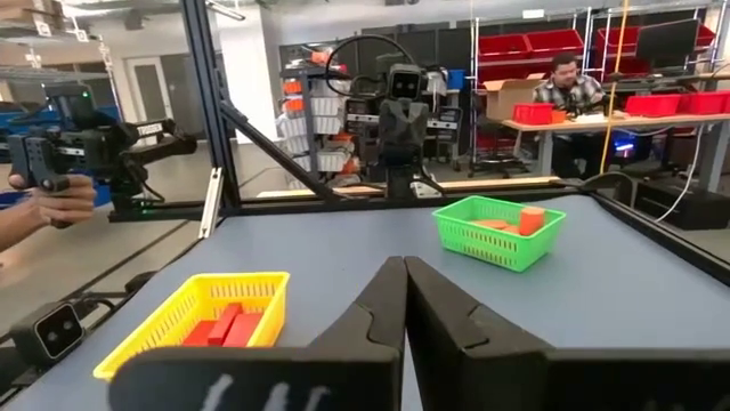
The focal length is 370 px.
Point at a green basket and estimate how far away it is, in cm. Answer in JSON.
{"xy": [510, 250], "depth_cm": 45.8}
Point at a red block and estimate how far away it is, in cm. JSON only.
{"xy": [217, 336], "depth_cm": 33.6}
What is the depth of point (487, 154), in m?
3.798
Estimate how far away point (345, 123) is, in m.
0.572
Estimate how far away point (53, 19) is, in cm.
320.1
